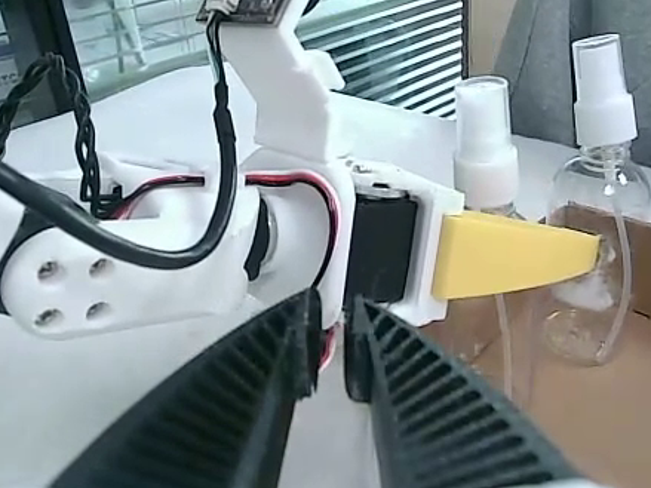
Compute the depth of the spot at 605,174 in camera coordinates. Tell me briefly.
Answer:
Roughly 29.1 cm from the viewpoint.
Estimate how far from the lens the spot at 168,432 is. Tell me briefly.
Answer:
9.7 cm from the camera.
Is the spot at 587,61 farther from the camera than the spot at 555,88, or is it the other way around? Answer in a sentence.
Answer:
The spot at 555,88 is deeper.
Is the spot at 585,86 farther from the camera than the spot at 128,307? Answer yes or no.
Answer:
yes
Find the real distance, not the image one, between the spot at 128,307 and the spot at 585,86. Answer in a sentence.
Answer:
It comes to 21.6 cm.
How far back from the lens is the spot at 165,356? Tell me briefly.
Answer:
Close to 37.3 cm.
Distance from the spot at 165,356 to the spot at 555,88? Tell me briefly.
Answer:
roughly 43.6 cm
